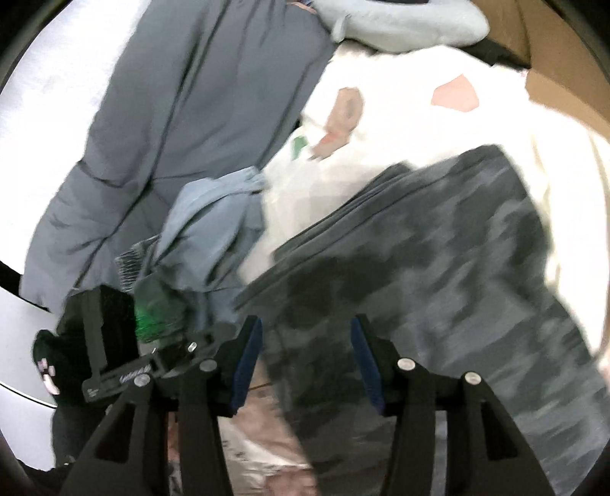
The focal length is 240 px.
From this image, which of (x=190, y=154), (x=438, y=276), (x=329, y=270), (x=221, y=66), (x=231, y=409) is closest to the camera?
(x=231, y=409)

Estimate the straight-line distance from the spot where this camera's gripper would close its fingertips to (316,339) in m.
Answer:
0.07

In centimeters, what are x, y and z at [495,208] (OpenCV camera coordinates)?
(15.9, -4.2, 14.6)

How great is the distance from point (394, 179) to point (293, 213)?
0.530 ft

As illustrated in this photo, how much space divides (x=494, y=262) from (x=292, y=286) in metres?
0.18

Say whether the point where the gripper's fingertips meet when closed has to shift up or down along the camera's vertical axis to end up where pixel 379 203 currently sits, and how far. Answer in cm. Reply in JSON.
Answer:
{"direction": "up", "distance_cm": 8.8}

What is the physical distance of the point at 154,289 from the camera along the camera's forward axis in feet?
1.06

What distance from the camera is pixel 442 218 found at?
0.570ft

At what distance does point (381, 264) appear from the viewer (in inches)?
7.62

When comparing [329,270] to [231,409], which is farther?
[329,270]

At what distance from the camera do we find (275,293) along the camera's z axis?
228 millimetres

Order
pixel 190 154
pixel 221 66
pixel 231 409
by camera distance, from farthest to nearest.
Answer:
pixel 190 154 → pixel 221 66 → pixel 231 409

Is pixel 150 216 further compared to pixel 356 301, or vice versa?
pixel 150 216

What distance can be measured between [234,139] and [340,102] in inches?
7.60

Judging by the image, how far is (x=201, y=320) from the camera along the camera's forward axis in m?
0.34

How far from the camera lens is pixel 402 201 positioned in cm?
19.5

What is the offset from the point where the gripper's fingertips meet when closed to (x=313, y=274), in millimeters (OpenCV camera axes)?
(6, -22, 88)

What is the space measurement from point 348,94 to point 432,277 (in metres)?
0.30

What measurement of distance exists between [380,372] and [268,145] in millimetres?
421

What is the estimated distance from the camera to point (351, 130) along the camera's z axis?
0.30 meters

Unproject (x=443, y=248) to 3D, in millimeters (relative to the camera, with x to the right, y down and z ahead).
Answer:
(112, -9, 169)

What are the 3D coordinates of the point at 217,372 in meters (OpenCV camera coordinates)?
(-0.032, 0.041, 0.074)

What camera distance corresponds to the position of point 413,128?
0.23 m

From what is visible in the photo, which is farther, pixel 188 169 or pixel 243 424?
pixel 188 169

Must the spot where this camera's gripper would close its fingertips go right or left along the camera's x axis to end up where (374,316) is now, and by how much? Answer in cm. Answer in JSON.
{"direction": "right", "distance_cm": 5.4}

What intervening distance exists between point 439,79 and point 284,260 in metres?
0.30

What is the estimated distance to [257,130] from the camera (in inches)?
14.39
